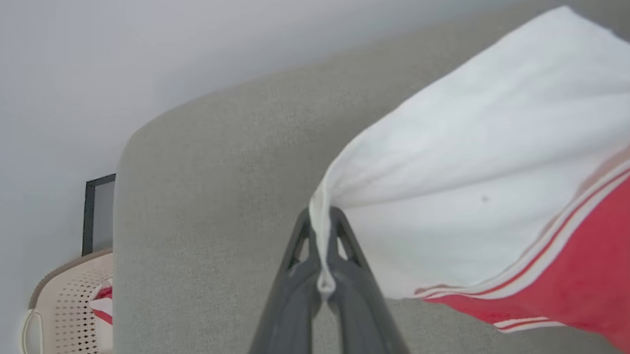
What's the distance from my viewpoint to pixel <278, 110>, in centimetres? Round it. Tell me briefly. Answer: 40 centimetres from the camera.
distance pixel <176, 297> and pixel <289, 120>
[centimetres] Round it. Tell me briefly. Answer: Best guess: 23 centimetres.
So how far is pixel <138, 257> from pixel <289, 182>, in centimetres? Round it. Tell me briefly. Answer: approx 19 centimetres
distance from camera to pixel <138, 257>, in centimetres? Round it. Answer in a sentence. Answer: It's 37 centimetres away.
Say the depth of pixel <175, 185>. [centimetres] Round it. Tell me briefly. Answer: Estimated at 40 centimetres.
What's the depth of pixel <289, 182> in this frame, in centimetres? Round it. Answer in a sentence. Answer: The depth is 36 centimetres.
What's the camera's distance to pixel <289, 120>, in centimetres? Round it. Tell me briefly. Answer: Around 39 centimetres.
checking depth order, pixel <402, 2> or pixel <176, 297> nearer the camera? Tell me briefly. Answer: Closer: pixel <176, 297>
